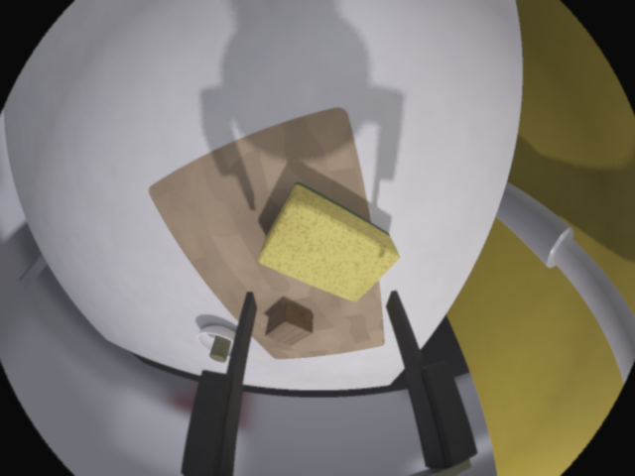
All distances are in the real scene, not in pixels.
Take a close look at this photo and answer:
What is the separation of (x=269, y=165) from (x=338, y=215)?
7.1 cm

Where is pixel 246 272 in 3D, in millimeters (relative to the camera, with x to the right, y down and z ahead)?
(-82, 40, 233)

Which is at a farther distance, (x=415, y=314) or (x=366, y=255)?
(x=415, y=314)

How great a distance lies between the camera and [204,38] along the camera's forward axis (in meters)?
0.099

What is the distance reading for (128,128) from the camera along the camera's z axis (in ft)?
0.436

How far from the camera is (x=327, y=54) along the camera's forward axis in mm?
116

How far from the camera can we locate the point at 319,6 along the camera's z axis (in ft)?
0.296

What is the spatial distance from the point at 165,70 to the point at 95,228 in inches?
10.40

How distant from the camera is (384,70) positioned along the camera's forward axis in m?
0.121

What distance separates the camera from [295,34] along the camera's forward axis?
10.5 centimetres

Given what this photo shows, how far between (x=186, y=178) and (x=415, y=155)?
0.690 feet

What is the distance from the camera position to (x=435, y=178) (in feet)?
0.557

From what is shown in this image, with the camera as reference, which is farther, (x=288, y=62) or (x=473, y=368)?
(x=473, y=368)

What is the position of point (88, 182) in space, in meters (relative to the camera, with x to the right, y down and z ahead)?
(-0.311, -0.075, 0.158)

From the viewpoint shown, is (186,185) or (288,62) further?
(186,185)

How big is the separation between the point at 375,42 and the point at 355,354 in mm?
444

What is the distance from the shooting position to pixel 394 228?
0.200 metres
